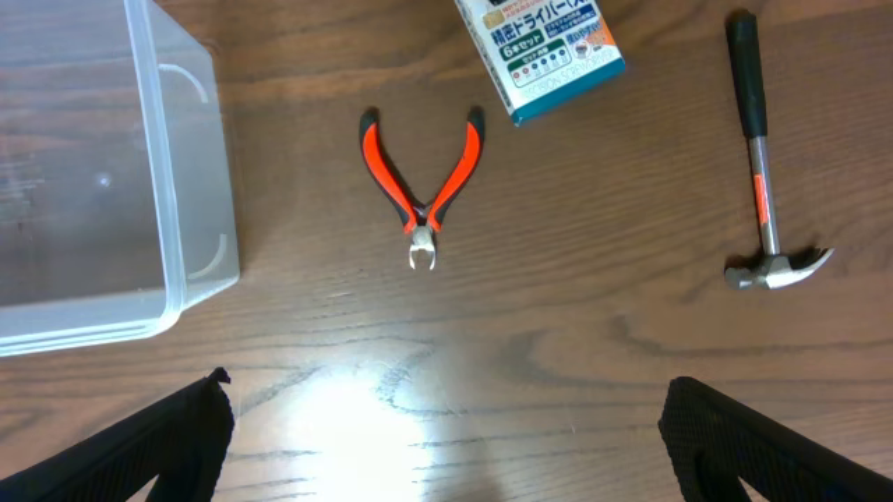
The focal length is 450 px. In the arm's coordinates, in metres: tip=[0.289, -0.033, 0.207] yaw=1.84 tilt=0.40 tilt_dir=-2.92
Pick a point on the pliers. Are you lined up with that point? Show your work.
Pliers: at (420, 216)
Going straight down, the gripper lands at: (438, 290)
Error right in the picture: about -0.013 m
Error up in the picture: about 0.050 m
Picture right, in the arm's axes = (cos(yaw), sin(yaw)) = (cos(1.84), sin(1.84)) = (-0.266, 0.964)
Picture up, in the arm's axes = (-sin(yaw), cos(yaw)) = (-0.964, -0.266)
Move = error right * picture right + error up * picture up = -0.013 * (-0.266, 0.964) + 0.050 * (-0.964, -0.266) = (-0.045, -0.026) m
Target = tip + move = (0.289, -0.033) + (-0.045, -0.026) = (0.244, -0.059) m
Length of the move = sqrt((-0.045)^2 + (-0.026)^2) = 0.052 m
Lined up (within 0.02 m)? 0.052 >= 0.02, so no
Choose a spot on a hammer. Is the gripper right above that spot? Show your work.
Hammer: at (779, 271)
Going straight down, the gripper lands at: (438, 290)
Error right in the picture: about 0.226 m
Error up in the picture: about 0.014 m
Picture right, in the arm's axes = (cos(yaw), sin(yaw)) = (cos(1.84), sin(1.84)) = (-0.266, 0.964)
Picture up, in the arm's axes = (-sin(yaw), cos(yaw)) = (-0.964, -0.266)
Move = error right * picture right + error up * picture up = 0.226 * (-0.266, 0.964) + 0.014 * (-0.964, -0.266) = (-0.074, 0.214) m
Target = tip + move = (0.289, -0.033) + (-0.074, 0.214) = (0.215, 0.181) m
Length of the move = sqrt((-0.074)^2 + 0.214^2) = 0.226 m
Lined up (within 0.02 m)? 0.226 >= 0.02, so no
